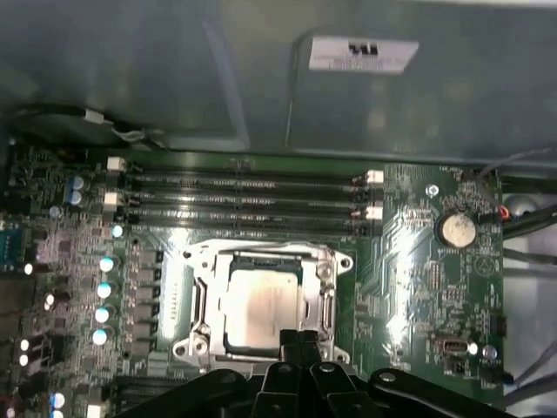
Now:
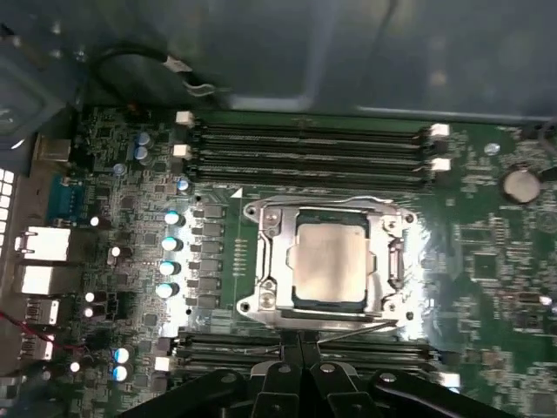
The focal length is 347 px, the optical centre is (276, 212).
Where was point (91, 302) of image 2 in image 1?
[26, 350]
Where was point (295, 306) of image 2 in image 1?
[227, 351]
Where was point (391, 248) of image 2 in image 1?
[323, 294]
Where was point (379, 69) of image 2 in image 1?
[303, 124]
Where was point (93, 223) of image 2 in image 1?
[28, 270]
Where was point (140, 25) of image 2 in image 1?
[47, 89]
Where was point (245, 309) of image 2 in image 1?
[181, 353]
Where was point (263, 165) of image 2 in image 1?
[199, 209]
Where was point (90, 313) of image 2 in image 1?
[25, 361]
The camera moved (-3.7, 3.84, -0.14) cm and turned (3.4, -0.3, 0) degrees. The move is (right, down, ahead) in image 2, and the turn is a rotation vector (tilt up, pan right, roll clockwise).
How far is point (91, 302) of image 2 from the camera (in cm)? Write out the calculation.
In image 1: (26, 350)
Lens distortion: small
With the camera's turn undone = (26, 350) rotated by (-3.4, 0.3, 0) degrees = (22, 374)
Parallax in y = 374 - 302 = 72 px
Pixels from centre = 374 - 212 = 162 px
Depth = (focal length * move down - pixels from centre * move ahead) / parallax = (347 * 3.84 - 162 * (-0.14)) / 72 = (1332.48 - (-22.68)) / 72 = 1355.16 / 72 = 18.8 cm
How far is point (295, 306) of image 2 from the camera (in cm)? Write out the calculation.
In image 1: (227, 351)
Lens distortion: small
With the camera's turn undone = (227, 351) rotated by (-3.4, 0.3, 0) degrees = (228, 375)
Parallax in y = 375 - 306 = 69 px
Pixels from centre = 375 - 212 = 163 px
Depth = (focal length * move down - pixels from centre * move ahead) / parallax = (347 * 3.84 - 163 * (-0.14)) / 69 = (1332.48 - (-22.82)) / 69 = 1355.3 / 69 = 19.6 cm
